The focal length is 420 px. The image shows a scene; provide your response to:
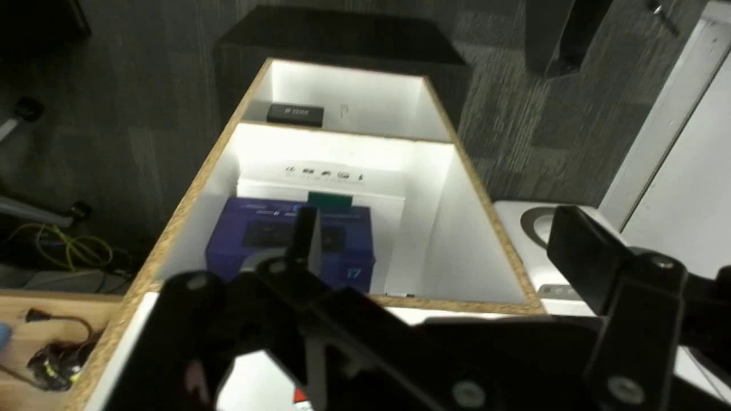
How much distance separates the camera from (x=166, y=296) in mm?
99

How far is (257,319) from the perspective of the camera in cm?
11.3

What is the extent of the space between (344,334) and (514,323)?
40 millimetres

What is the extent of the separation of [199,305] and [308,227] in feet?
0.158

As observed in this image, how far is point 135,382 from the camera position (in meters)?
0.075

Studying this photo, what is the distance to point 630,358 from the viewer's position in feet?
0.240

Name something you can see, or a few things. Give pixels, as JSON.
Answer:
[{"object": "cube", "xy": [300, 395]}]

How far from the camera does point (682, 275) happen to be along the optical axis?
4.43 inches

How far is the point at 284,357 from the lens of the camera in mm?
111

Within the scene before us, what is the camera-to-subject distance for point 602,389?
68mm

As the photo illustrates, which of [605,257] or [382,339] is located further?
[605,257]

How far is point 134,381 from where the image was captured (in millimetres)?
75

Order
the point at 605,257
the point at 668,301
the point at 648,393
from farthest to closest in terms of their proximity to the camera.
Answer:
the point at 605,257, the point at 668,301, the point at 648,393

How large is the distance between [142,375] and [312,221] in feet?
0.243

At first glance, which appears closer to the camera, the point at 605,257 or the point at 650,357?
the point at 650,357

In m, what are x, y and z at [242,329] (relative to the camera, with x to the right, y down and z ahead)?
(-0.033, 0.033, 0.112)

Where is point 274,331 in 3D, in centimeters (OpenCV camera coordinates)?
(-2.6, 3.4, 11.6)

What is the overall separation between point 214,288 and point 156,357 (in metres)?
0.024
